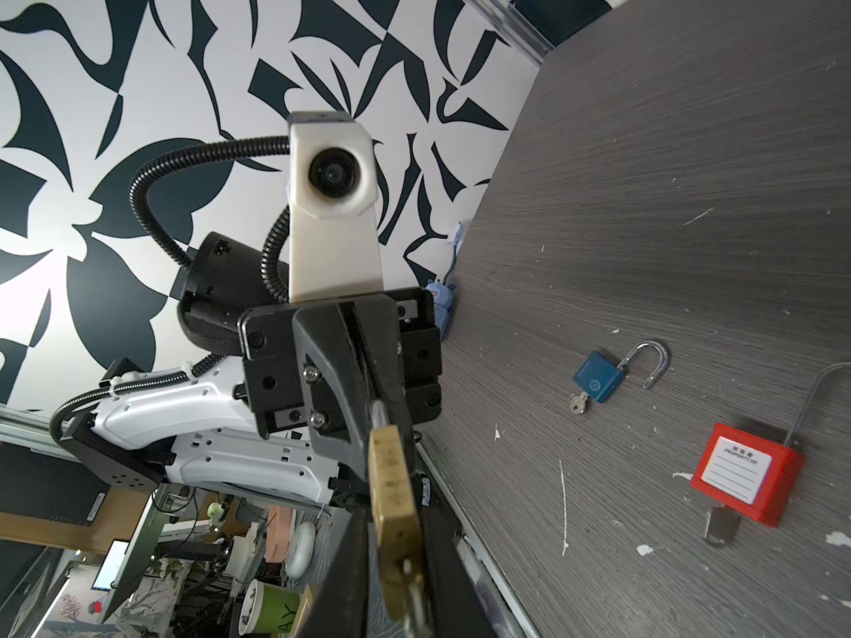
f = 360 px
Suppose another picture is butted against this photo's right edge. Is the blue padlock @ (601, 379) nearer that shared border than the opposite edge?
Yes
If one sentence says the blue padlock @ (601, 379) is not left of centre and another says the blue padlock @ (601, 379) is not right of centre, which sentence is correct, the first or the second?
The first
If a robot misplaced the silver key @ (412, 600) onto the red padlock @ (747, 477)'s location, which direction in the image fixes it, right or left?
Left
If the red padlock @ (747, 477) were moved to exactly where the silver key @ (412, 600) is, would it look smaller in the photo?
No
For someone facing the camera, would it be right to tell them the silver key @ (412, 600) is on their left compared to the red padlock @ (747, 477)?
No
